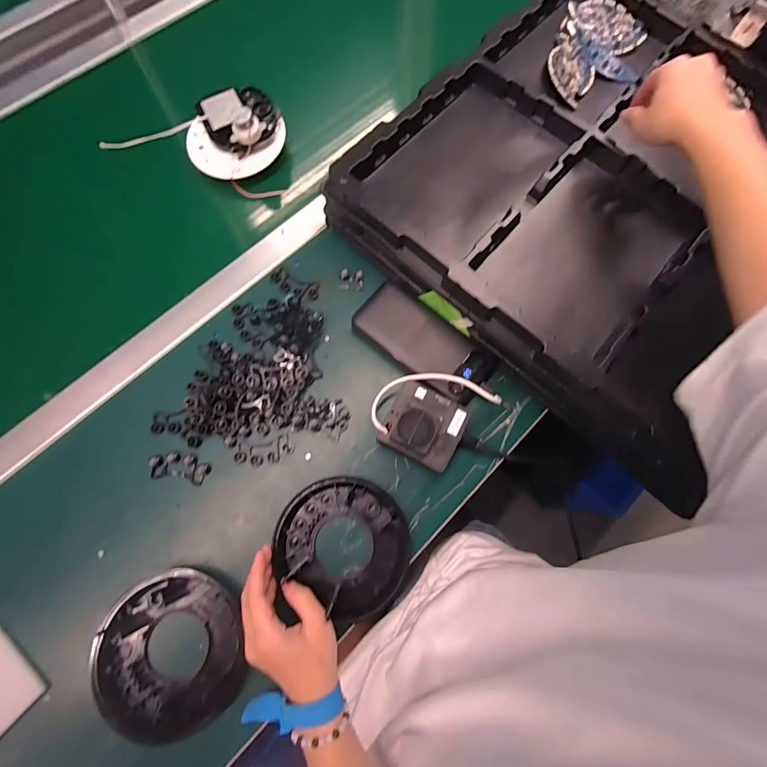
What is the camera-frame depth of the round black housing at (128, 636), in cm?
33.6
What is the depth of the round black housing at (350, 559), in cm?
36.8
